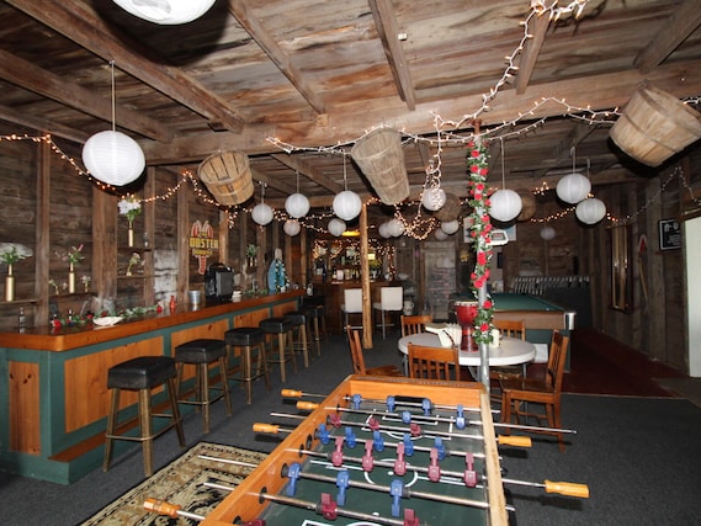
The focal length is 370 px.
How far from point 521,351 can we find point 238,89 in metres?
3.17

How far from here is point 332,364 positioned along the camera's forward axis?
5.69 m

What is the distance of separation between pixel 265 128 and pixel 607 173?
5.54m

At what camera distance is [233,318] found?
4776mm

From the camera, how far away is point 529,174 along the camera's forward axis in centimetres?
645

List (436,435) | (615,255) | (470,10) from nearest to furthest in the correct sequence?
(436,435) < (470,10) < (615,255)

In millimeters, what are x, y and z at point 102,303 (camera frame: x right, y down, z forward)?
(-2653, 435, 3942)

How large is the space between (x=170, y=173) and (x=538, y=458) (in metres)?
5.32

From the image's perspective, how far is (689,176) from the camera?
4.98 meters

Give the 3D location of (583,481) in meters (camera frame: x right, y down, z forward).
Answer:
(1.60, 1.50, 2.60)

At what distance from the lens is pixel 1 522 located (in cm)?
221

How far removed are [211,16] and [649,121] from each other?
2.61 m

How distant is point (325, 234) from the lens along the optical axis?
37.2 feet

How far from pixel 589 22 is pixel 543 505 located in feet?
9.92

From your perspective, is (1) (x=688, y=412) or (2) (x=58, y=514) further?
(1) (x=688, y=412)

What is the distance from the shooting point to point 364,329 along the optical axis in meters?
6.81

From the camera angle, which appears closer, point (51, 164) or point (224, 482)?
point (224, 482)

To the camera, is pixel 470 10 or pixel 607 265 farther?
pixel 607 265

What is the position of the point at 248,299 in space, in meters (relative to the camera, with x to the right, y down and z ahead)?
(-1.41, 0.51, 5.10)

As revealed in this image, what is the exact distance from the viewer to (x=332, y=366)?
5.54m

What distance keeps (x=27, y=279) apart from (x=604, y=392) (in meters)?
6.02

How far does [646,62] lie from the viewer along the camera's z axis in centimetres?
272

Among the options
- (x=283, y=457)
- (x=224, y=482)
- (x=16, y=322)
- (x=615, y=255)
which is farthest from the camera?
(x=615, y=255)
